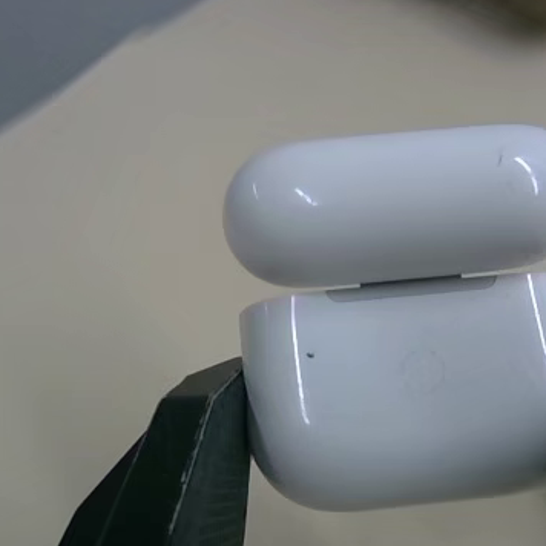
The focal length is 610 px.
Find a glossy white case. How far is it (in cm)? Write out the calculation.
Pixel: (440, 388)
Opposite edges: (406, 282), (429, 500)
Apparent span = √((429 - 406)² + (500 - 282)²) = 219 px
Real span ≈ 3.1 cm
Depth = focal length × real span / apparent span = 610 × 3.1 / 219 = 8.6 cm
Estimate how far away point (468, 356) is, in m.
0.086
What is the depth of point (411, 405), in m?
0.084
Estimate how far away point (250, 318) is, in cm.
9.1
